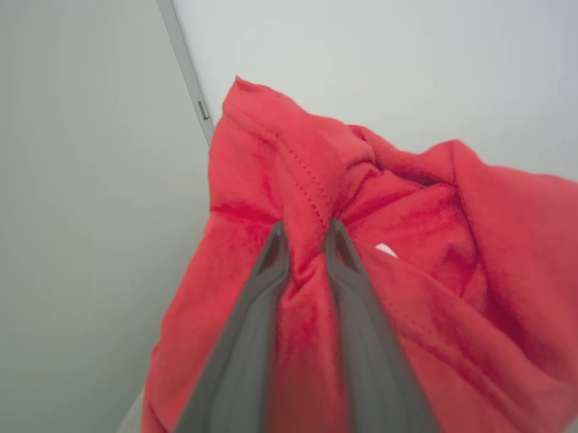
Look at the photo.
Distance of the point at (x=49, y=288) relative to the thin vertical strip seen at (x=187, y=67)? Round it.
Answer: 37 cm
Estimate the camera's range to the thin vertical strip seen at (x=187, y=67). Round it.
Answer: 49 cm
Can you tell how far the point at (x=152, y=239) is from the camera? Round it.
Answer: 51 cm
Estimate the distance that separates the point at (x=78, y=87) and the point at (x=37, y=362). Round it.
Answer: 34 cm
